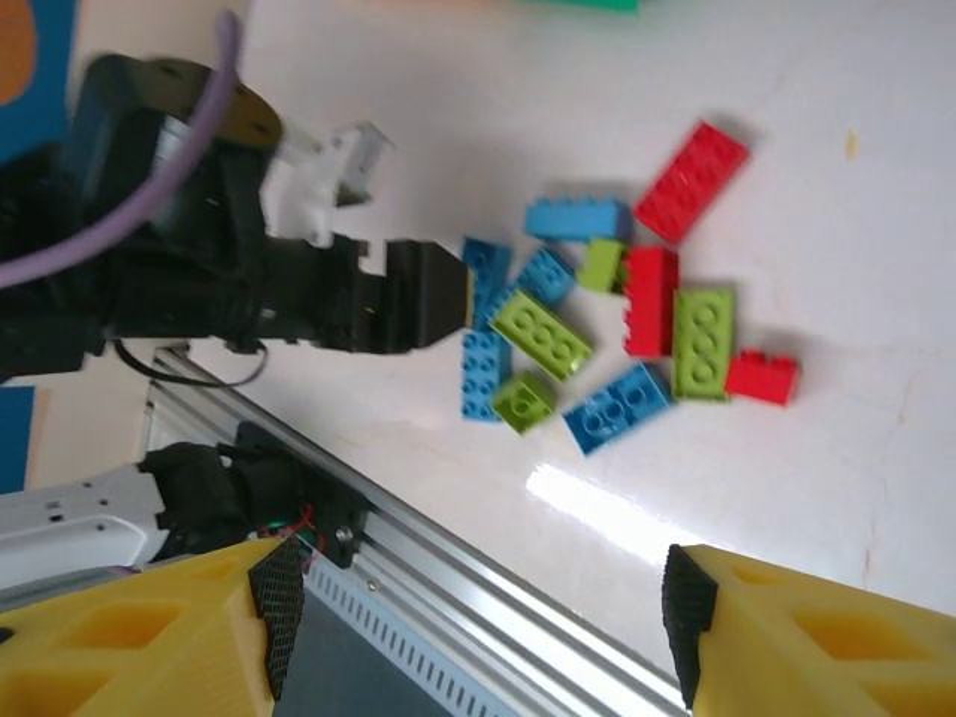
> In the real world, how wide is the red lego seen at (708, 160)? Tell me briefly.
My estimate is 3.1 cm.
> what depth is the red lego seen at (708, 160) at
Tell me briefly.
Close to 32.7 cm.
